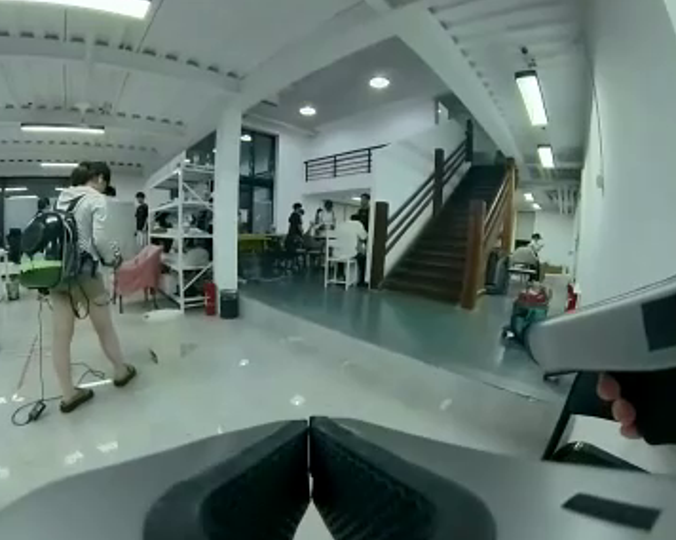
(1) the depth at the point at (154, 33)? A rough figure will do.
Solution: 1.9 metres.
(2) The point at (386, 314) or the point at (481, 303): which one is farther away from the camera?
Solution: The point at (481, 303).
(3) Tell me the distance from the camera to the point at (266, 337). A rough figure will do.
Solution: 2.8 metres.
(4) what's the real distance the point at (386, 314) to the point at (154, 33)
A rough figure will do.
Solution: 3.6 metres.
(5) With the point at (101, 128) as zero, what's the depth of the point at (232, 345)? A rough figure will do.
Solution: -0.5 metres.
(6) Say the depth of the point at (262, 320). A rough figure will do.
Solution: 3.1 metres.
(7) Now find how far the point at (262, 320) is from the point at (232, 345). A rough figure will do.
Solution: 0.6 metres.
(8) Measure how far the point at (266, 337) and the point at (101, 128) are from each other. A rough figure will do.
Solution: 3.8 metres.
